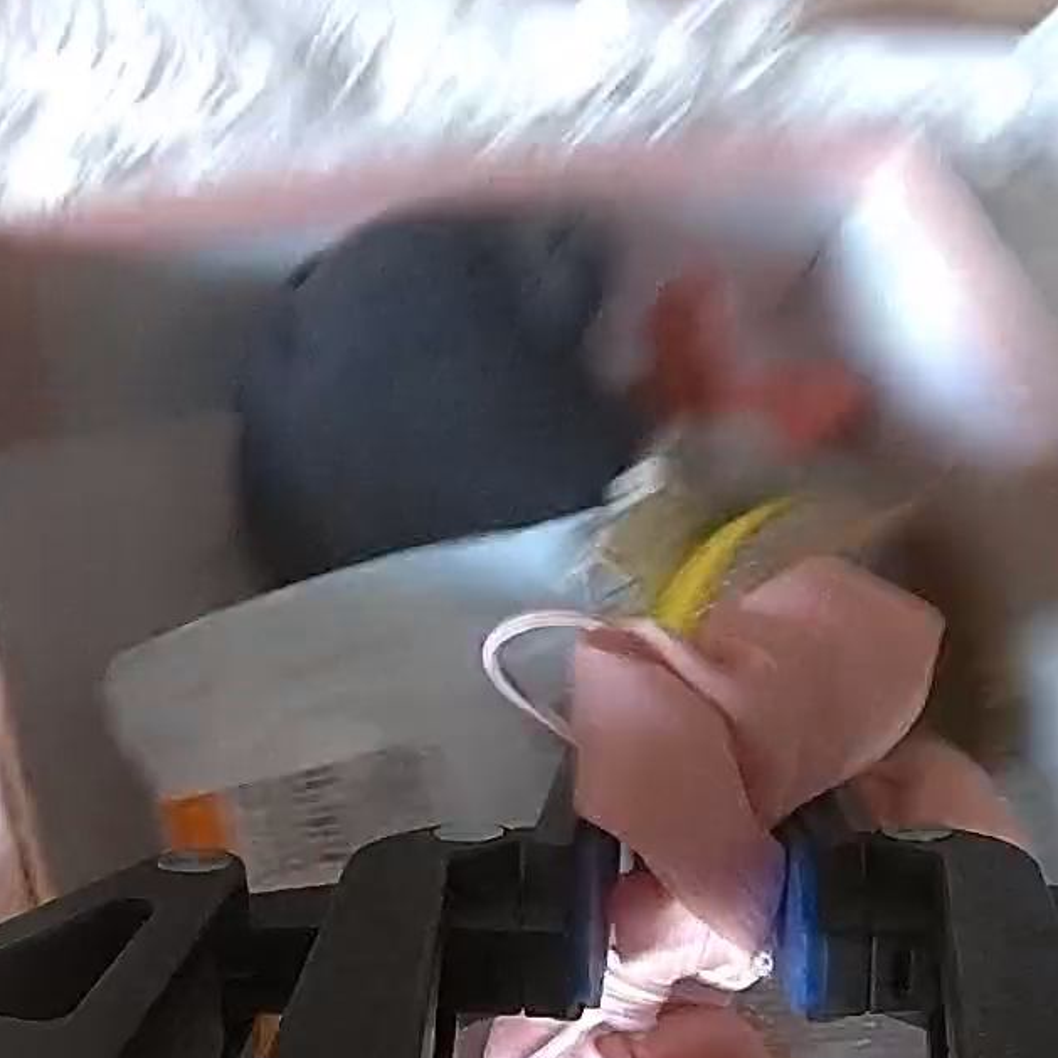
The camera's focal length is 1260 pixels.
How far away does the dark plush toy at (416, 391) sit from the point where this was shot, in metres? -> 0.181 metres
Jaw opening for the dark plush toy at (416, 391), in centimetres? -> 5.6 centimetres
